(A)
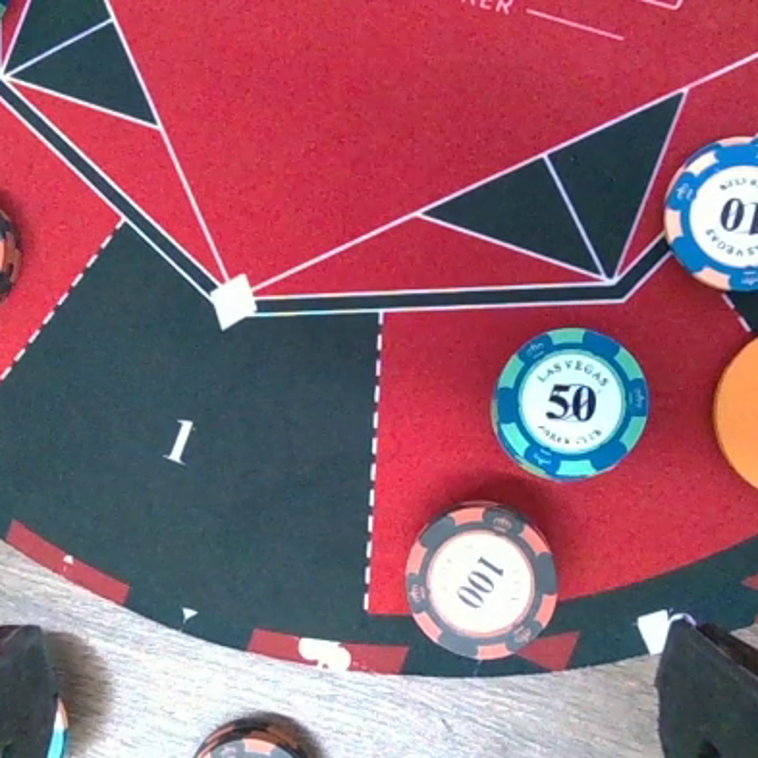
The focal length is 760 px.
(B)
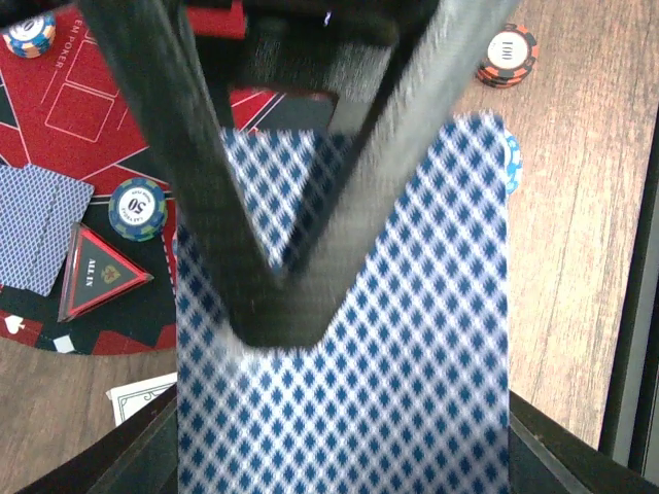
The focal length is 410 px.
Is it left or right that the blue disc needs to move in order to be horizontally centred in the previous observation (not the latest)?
left
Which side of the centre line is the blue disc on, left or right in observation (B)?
left
